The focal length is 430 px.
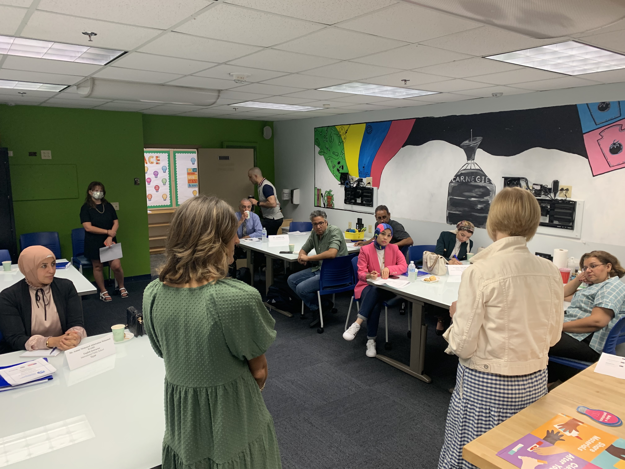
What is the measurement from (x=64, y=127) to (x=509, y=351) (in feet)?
22.1

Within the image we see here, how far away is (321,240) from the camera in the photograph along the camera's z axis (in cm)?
508

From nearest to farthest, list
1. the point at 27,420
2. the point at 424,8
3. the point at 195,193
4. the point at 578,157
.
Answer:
the point at 27,420, the point at 424,8, the point at 578,157, the point at 195,193

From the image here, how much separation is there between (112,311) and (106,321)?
0.36 metres

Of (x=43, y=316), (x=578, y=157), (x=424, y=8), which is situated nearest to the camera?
(x=424, y=8)

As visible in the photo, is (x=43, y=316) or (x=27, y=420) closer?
(x=27, y=420)

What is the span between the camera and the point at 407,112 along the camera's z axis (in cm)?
616

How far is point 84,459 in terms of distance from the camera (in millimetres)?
1487

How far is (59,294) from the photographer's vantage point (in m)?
2.74

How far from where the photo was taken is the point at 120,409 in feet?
5.92

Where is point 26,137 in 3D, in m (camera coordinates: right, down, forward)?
(-4.07, -1.39, 6.14)

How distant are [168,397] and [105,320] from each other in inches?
172

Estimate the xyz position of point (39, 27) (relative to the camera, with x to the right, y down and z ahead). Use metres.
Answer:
(-1.58, -1.19, 2.50)

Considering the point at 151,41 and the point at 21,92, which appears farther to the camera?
the point at 21,92

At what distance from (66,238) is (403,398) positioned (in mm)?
5586

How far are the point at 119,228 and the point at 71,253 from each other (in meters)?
0.78

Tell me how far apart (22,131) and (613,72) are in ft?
23.3

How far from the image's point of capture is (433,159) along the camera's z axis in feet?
19.5

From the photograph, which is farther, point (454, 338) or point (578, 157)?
point (578, 157)

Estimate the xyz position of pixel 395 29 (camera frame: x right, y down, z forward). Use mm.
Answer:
(490, -1203, 2539)

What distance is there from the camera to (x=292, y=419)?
10.4 feet

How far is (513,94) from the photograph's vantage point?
497 centimetres

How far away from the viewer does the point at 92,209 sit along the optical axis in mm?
5941
